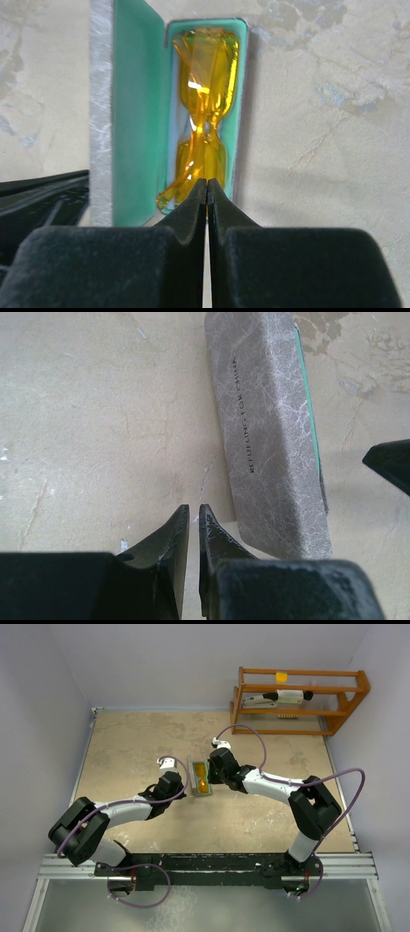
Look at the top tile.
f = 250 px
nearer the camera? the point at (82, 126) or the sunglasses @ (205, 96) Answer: the sunglasses @ (205, 96)
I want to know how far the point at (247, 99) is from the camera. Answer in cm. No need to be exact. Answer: approximately 20 cm
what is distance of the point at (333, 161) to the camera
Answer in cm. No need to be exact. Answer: approximately 19 cm
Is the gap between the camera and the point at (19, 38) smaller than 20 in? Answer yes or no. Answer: yes
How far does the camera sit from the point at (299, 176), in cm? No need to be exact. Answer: approximately 20 cm
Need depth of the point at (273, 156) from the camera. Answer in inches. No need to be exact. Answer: approximately 8 in
